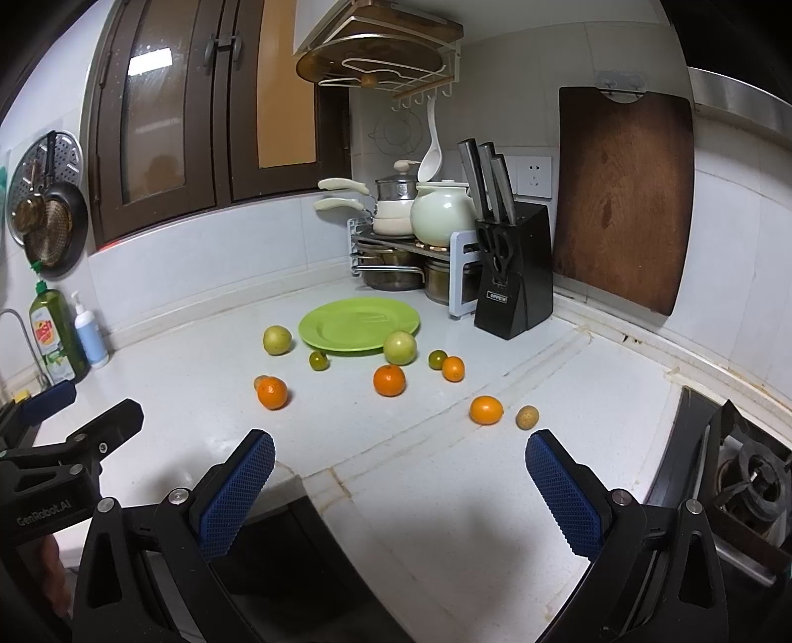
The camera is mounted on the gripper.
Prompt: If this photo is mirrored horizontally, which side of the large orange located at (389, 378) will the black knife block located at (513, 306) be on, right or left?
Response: Left

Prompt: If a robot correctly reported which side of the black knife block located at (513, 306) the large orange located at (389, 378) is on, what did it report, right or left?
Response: Left

